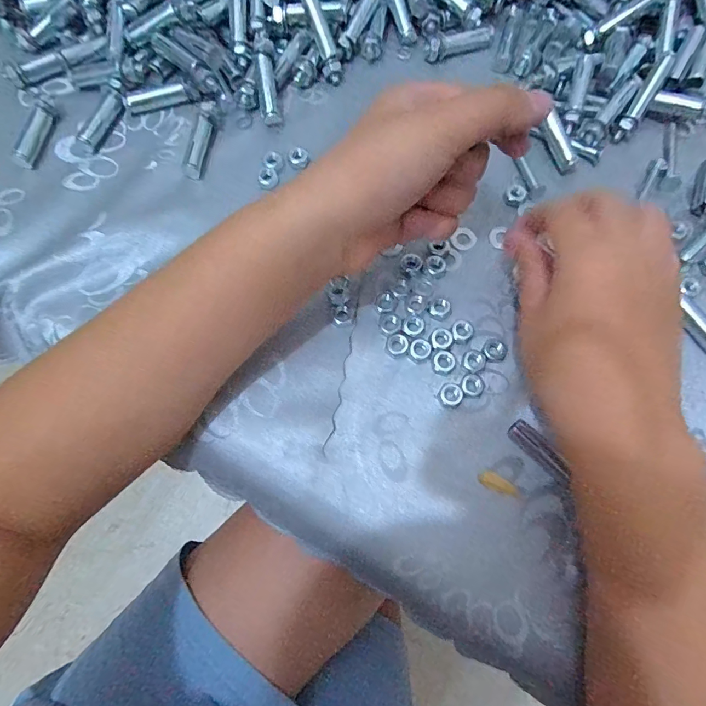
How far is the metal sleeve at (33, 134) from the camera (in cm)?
28.7
